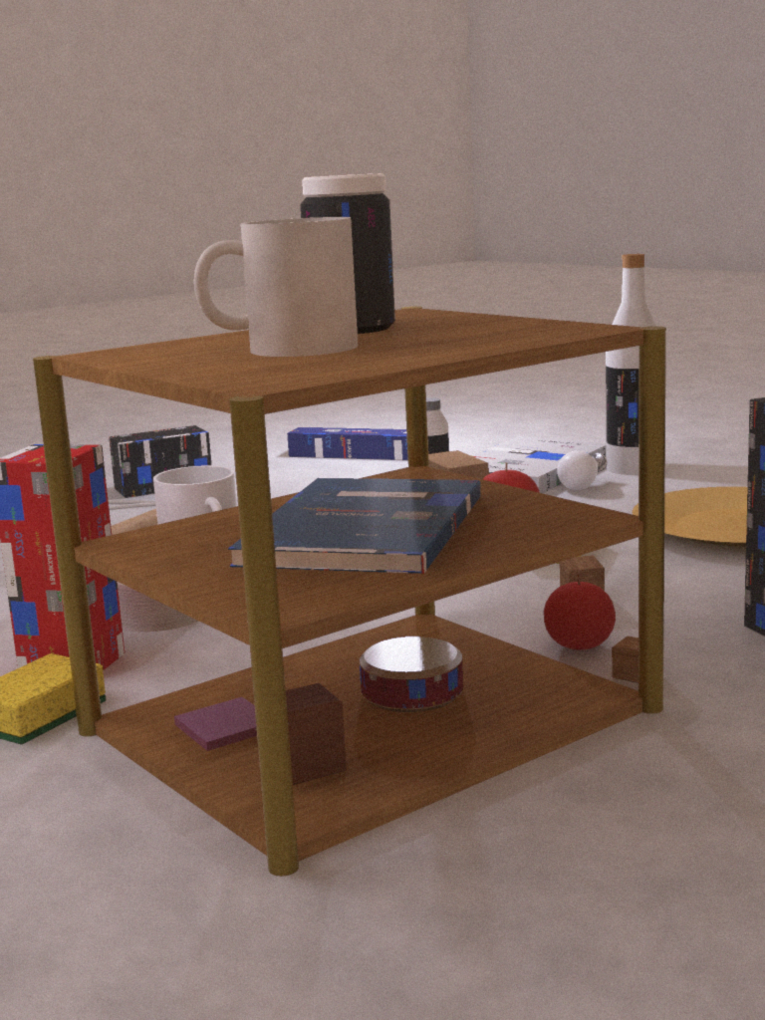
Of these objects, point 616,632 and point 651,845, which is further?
point 616,632

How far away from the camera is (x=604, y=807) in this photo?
0.881m

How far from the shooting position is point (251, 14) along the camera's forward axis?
491.1cm

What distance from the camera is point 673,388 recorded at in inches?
95.10

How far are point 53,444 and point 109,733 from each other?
0.769 feet

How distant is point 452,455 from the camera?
67.56 inches

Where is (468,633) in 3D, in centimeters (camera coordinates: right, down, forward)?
(8.0, 11.5, 118.8)

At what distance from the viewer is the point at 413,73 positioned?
17.754 ft

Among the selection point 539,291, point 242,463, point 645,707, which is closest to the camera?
point 242,463

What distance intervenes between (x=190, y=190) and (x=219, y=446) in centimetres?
303.1

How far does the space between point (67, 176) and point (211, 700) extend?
3.908 m

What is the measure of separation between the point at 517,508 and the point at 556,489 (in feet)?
2.298

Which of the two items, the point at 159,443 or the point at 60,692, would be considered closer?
the point at 60,692

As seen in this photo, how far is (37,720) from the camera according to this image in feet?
3.403

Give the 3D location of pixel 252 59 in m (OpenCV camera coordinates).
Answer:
(-0.505, -1.750, 4.948)

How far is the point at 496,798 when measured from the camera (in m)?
0.901

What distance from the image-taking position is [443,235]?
18.581ft

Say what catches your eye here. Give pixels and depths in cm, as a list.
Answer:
- box [348,443]: 197.0 cm
